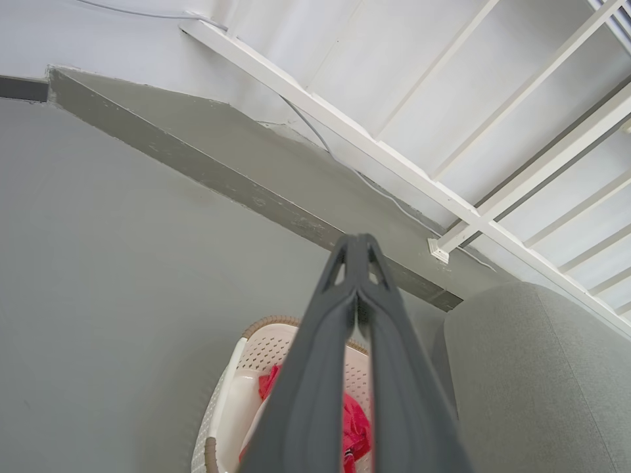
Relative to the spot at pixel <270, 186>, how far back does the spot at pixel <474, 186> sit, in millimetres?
approx. 331 millimeters
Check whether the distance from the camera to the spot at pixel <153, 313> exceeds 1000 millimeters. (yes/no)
no
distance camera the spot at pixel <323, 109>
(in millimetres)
approx. 706 millimeters
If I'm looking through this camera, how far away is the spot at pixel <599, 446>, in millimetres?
approx. 377 millimeters
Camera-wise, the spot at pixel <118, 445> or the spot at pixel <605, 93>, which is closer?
the spot at pixel <118, 445>
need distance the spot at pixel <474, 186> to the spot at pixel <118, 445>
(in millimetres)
approx. 1101 millimeters
